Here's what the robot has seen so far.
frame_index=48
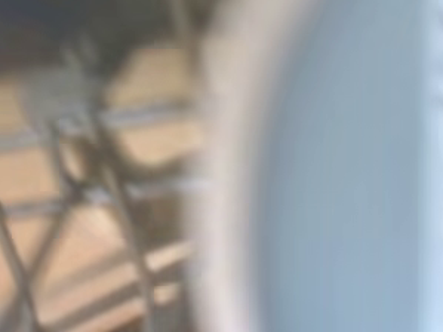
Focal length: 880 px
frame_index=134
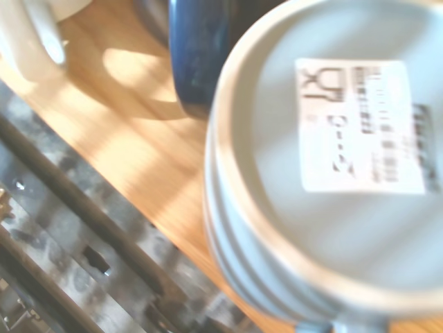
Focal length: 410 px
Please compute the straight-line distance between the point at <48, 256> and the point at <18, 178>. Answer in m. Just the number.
0.053

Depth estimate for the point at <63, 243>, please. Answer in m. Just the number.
0.261

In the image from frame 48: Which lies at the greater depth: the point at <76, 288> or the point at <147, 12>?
point at <76, 288>

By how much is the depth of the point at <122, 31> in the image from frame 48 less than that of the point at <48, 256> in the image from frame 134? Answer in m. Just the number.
0.080

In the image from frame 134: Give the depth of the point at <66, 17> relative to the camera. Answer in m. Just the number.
0.184

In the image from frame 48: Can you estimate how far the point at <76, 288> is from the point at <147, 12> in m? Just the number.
0.246

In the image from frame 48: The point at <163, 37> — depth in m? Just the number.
0.190

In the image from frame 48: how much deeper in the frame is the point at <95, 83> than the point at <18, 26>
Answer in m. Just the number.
0.071

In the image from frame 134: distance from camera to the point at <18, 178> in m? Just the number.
0.266

